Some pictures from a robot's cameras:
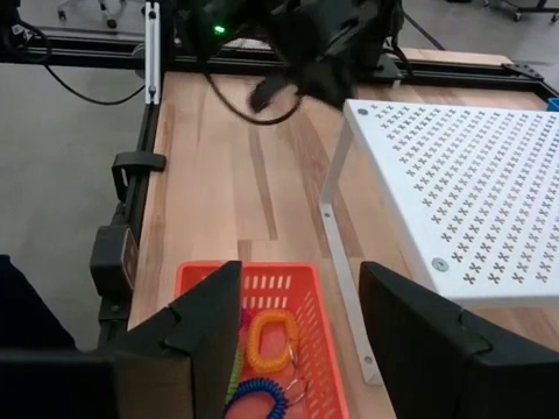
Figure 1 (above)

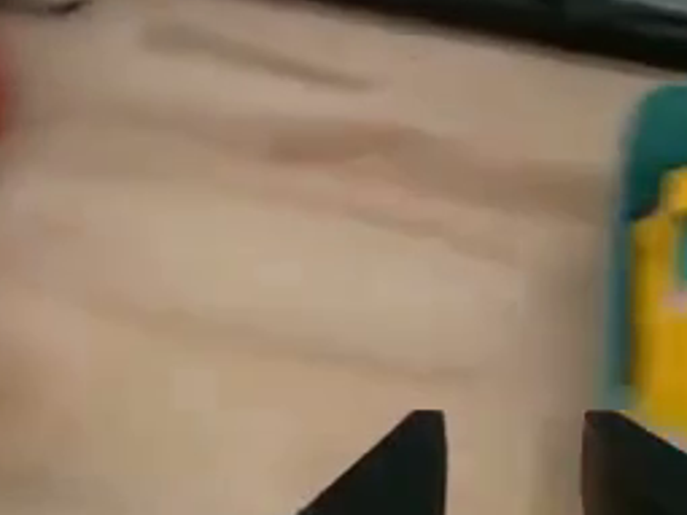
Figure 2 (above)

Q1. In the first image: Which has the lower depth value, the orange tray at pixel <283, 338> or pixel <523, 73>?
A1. The orange tray at pixel <283, 338>.

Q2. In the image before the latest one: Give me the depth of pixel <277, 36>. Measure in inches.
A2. 16.3 inches.

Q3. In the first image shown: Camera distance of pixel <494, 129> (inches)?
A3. 14.0 inches.

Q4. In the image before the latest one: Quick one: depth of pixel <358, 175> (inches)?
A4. 19.9 inches.

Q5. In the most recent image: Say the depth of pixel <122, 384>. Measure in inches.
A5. 12.2 inches.

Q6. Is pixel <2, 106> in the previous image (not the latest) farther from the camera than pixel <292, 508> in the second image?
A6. Yes.

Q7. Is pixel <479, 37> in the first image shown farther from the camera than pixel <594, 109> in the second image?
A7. Yes.

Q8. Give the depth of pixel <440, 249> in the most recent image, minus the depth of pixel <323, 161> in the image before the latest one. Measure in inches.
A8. -6.7 inches.

